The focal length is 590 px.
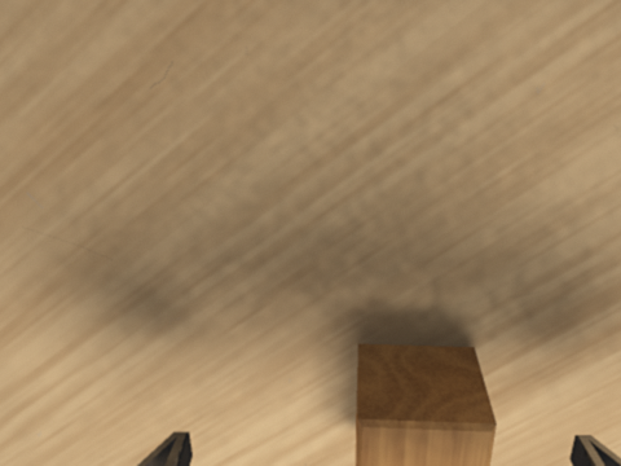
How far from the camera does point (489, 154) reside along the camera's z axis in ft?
0.503

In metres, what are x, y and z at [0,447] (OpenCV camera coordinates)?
(-0.109, 0.075, 0.212)

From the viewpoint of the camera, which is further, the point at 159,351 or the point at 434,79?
the point at 159,351

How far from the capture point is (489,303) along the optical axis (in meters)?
0.172

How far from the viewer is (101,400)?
19.9 centimetres

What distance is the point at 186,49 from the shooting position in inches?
5.84

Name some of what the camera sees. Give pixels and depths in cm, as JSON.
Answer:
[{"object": "cube", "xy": [422, 407], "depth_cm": 15.4}]

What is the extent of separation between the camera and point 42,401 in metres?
0.201

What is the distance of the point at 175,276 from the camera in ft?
0.579

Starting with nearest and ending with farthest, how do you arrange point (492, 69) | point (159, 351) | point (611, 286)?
point (492, 69) < point (611, 286) < point (159, 351)

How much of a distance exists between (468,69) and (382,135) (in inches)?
1.05

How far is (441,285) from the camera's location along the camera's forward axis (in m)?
0.171

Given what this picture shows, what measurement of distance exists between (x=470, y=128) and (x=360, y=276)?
0.052 meters

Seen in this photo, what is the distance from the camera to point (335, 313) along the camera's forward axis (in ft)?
0.583

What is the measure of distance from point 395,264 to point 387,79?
5.2 cm

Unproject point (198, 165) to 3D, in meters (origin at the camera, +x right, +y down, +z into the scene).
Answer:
(-0.030, -0.018, 0.161)
